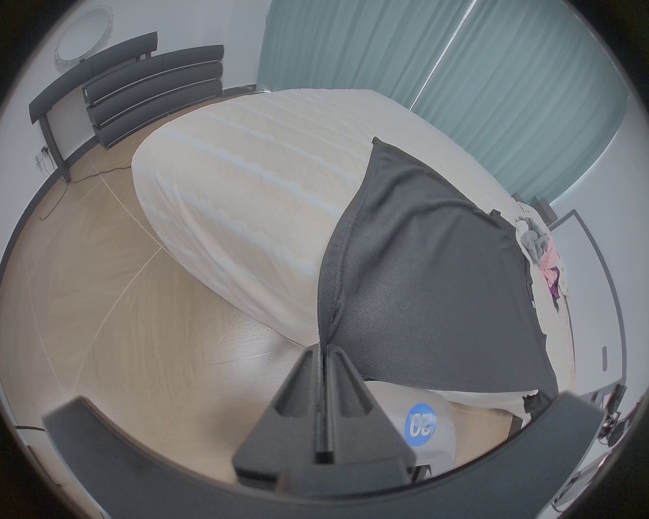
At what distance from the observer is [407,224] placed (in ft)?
0.68

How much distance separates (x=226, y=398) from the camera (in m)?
0.38

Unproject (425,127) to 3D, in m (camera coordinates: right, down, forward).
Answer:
(0.541, -0.705, 0.716)

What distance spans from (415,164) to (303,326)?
0.36 m

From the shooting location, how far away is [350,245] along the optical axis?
164mm

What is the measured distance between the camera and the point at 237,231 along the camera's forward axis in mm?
187

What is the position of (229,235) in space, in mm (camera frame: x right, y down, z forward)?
(-114, -28, 196)

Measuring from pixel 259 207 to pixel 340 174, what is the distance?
0.13 metres

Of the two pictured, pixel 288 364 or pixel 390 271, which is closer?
pixel 390 271

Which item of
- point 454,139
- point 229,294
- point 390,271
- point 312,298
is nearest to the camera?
point 390,271

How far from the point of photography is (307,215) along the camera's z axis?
0.19 m

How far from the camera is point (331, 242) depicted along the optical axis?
17.4cm

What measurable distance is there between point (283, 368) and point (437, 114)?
6.393 feet

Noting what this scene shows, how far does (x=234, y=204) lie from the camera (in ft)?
0.59

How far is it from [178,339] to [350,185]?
1.991 feet

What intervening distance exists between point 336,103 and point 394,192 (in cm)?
46.0

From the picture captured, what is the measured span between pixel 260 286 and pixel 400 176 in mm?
271

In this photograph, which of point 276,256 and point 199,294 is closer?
point 276,256

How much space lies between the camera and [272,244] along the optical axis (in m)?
0.18

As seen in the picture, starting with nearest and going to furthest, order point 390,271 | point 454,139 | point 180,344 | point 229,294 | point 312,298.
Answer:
point 390,271 < point 312,298 < point 229,294 < point 180,344 < point 454,139

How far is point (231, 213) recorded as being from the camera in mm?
181

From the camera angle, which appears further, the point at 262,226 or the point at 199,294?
the point at 199,294

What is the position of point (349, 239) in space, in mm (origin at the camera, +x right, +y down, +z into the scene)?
(24, -19, 166)
